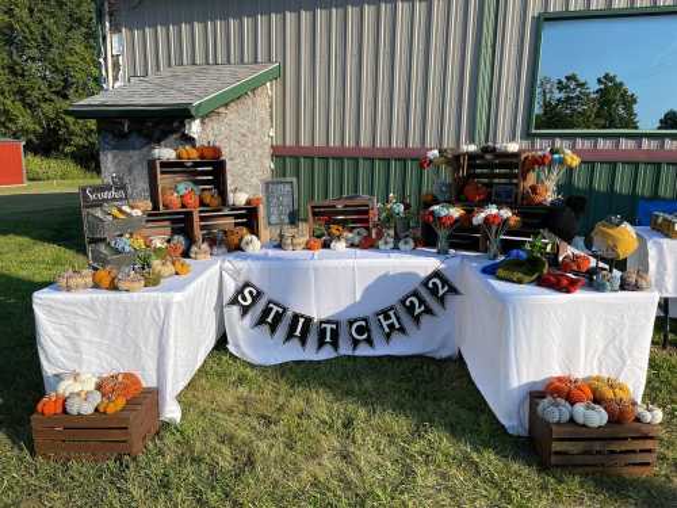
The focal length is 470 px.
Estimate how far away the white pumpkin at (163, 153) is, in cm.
491.8
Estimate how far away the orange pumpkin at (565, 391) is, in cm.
322.3
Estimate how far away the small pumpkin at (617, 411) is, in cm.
303.7
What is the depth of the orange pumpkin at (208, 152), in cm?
518.8
